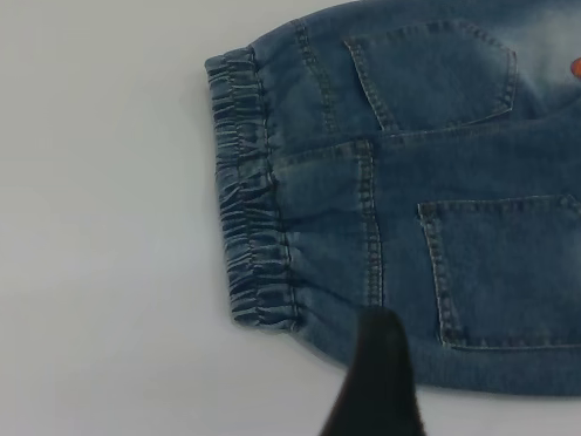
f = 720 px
Point (45,32): how much farther than point (56,382), in inches?

~7.3 inches.

Of point (253,111) and point (450,329), which lies nearer to the camera?

Point (450,329).

I'd like the distance from the camera to point (333,342). Give it in inches.

~18.3 inches.

Please report the distance between the lens and point (68,311). Give it in inches.

~19.1 inches.

the depth at point (425,195), in inches?

~20.4 inches.

Distance between point (56,382) and point (253,111) please
Give it in inches.

~9.6 inches.

I'm wondering how far point (333,342) is from point (68,311). Give it in inches.

~7.0 inches.

